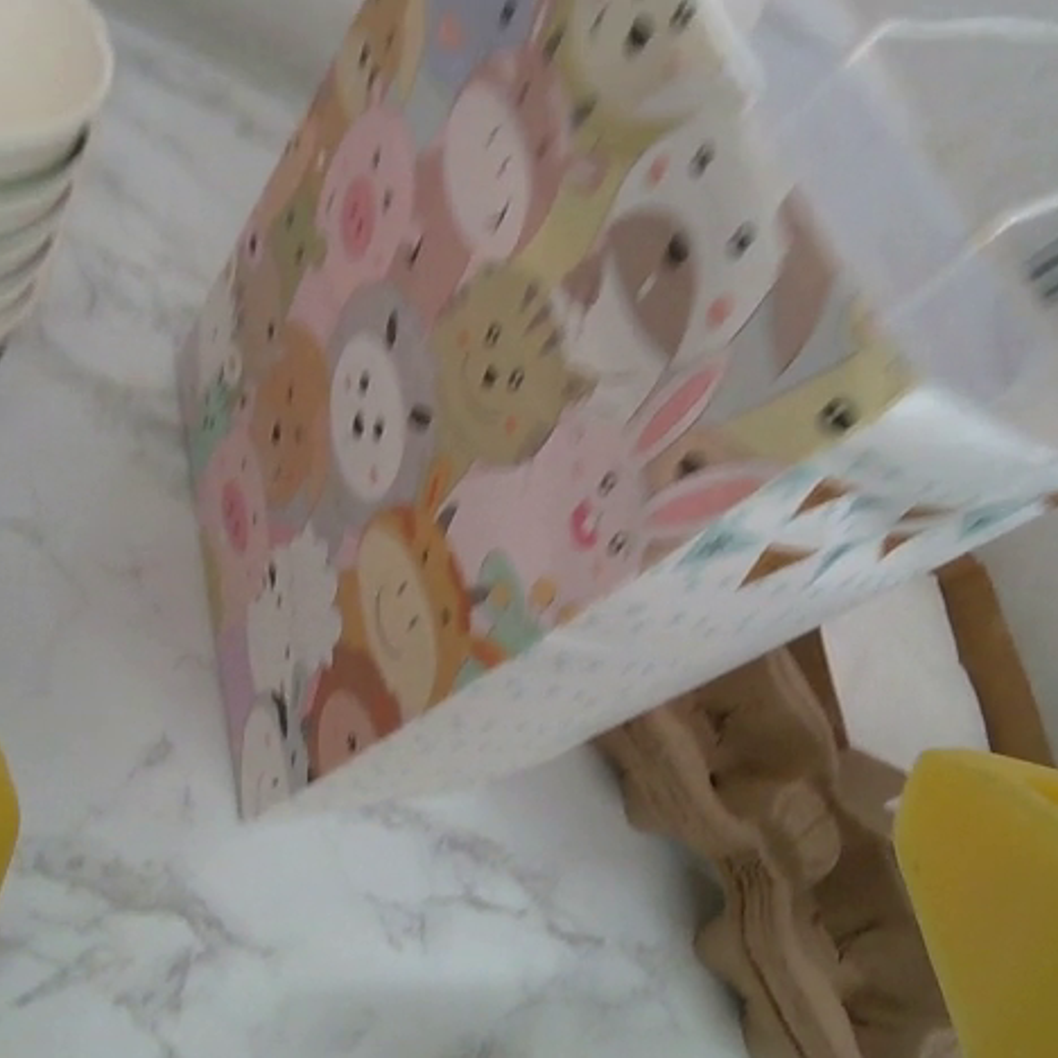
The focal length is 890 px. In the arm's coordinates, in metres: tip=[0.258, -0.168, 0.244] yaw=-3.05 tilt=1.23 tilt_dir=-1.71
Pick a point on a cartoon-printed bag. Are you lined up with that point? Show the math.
Cartoon-printed bag: pixel (604, 358)
Where the gripper would land, going straight down: (15, 1018)
Gap right in the image ~ 0.044 m
Gap up in the image ~ 0.104 m
Image right, in the arm's axes = (cos(yaw), sin(yaw)) = (cos(-3.05), sin(-3.05)) = (-0.996, -0.091)
Image up, in the arm's axes = (-sin(yaw), cos(yaw)) = (0.091, -0.996)
Move = gap right * image right + gap up * image up = 0.044 * (-0.996, -0.091) + 0.104 * (0.091, -0.996) = (-0.034, -0.108) m
New position = tip + move = (0.258, -0.168) + (-0.034, -0.108) = (0.224, -0.276) m
Length of the move = sqrt((-0.034)**2 + (-0.108)**2) = 0.113 m
Lined up (within 0.02 m)? 0.113 >= 0.02, so no
